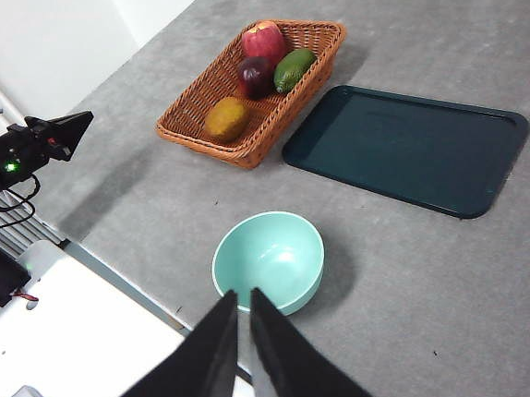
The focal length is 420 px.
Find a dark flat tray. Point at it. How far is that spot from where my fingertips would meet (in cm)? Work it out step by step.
Where the fingertips would meet: at (245, 302), depth ≈ 12.3 cm
Dark flat tray: at (406, 149), depth ≈ 51.9 cm
Ahead = object depth − fingertip depth = 51.9 − 12.3 = 39.6 cm
Right of the fingertips ≈ 20.4 cm
Down from the fingertips ≈ -9.7 cm
Total distance = √(ahead² + right² + down²) = √(39.6² + 20.4² + (-9.7)²) = 45.6 cm
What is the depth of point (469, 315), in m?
0.384
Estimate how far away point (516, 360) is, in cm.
35.0
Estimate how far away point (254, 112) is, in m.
0.654
